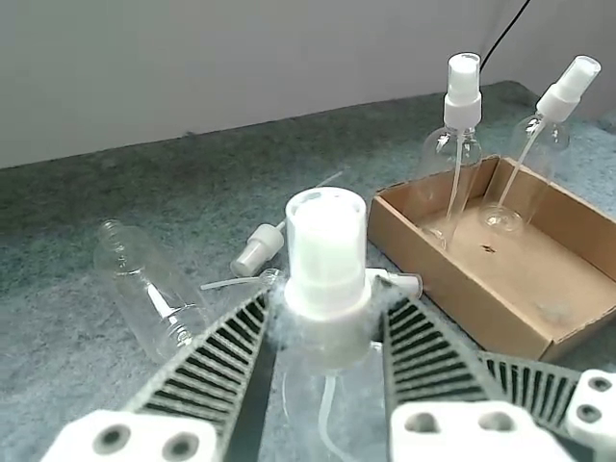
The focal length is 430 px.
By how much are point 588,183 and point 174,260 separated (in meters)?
0.433

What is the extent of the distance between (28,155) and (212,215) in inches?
7.15

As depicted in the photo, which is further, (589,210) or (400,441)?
(589,210)

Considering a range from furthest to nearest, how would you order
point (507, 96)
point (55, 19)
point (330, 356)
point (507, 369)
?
point (507, 96)
point (55, 19)
point (507, 369)
point (330, 356)

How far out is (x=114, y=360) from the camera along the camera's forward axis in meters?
0.251

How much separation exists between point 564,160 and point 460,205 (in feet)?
0.859

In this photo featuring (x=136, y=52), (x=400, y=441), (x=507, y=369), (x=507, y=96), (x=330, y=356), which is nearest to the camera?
(x=400, y=441)

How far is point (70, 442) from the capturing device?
0.072 meters

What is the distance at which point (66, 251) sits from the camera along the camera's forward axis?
1.029 feet

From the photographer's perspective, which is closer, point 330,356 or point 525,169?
point 330,356

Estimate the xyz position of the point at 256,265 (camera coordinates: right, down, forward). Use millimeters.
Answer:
(-37, 24, 307)

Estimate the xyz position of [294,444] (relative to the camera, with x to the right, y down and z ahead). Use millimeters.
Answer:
(-7, 110, 225)

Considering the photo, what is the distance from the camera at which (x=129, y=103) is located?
412 millimetres

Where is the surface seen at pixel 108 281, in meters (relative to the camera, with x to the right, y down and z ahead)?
(-0.136, 0.034, 0.296)

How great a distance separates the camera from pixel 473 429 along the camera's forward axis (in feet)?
0.235

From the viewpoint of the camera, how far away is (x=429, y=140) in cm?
31.2

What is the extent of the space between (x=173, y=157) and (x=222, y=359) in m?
0.360

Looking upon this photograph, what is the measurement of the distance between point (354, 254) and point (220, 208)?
0.283 metres

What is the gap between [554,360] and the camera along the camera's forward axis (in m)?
0.280

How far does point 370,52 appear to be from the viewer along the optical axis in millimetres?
528

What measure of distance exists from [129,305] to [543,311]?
0.938ft

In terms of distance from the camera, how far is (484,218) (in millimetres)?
387
